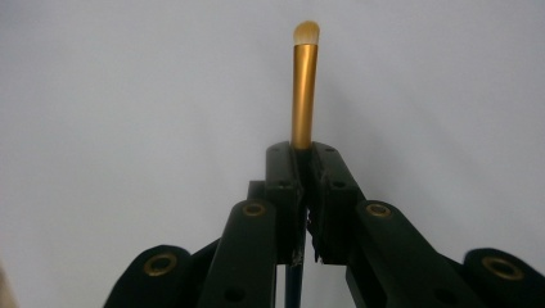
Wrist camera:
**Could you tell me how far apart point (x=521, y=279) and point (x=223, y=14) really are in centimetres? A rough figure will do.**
24 centimeters

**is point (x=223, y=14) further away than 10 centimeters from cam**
yes

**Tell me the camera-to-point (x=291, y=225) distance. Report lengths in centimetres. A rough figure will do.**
7 centimeters

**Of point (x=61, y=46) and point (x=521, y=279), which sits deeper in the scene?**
point (x=61, y=46)

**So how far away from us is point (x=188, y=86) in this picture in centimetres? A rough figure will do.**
21 centimeters

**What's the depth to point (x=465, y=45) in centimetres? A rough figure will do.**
21 centimeters

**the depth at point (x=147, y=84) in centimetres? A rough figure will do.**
22 centimeters

